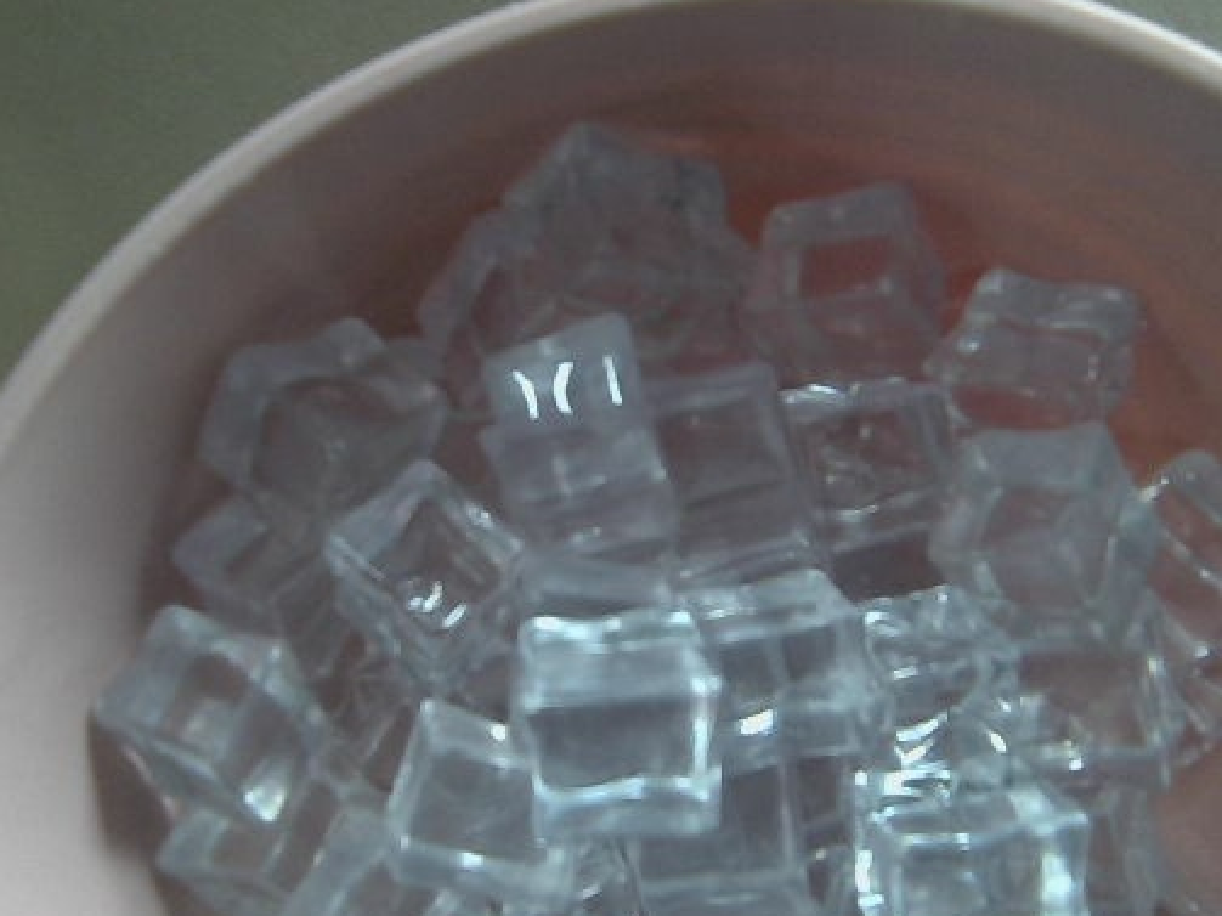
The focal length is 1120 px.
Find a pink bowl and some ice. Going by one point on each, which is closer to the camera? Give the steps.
Pink bowl: pixel (1075, 142), depth ≈ 13.2 cm
Ice: pixel (1036, 351), depth ≈ 16.3 cm
Comparison: 13.2 < 16.3
Closer: pink bowl
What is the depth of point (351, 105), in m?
0.112
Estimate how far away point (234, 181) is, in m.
0.113
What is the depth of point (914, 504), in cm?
16.3
